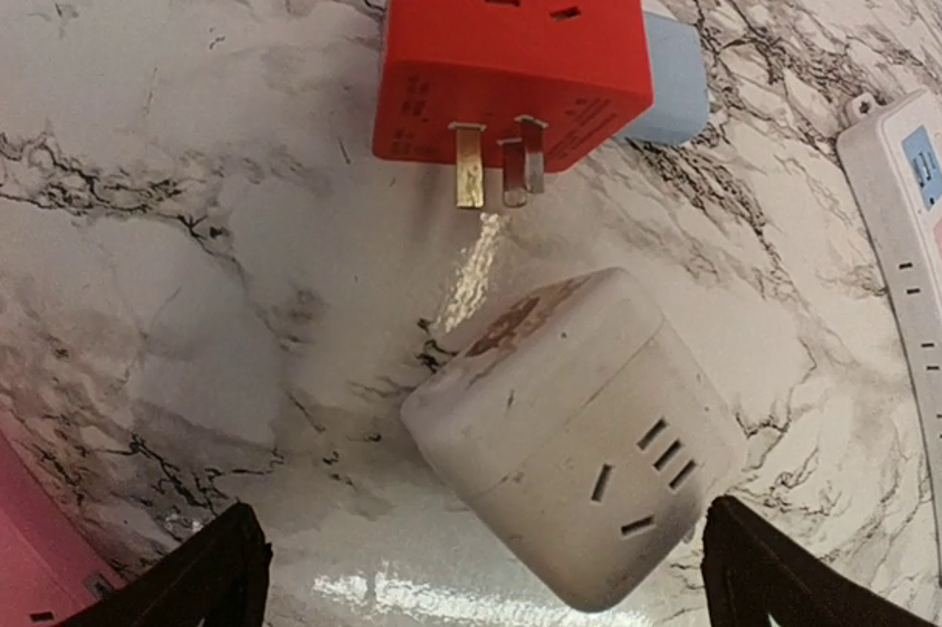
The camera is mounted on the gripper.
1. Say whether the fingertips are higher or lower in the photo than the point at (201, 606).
higher
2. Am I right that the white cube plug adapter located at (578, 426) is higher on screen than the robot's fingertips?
yes
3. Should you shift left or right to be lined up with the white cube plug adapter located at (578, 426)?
right
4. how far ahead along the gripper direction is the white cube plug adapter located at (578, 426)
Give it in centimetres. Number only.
1.0
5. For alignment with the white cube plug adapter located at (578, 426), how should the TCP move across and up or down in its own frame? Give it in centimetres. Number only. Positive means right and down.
(1.8, -2.1)
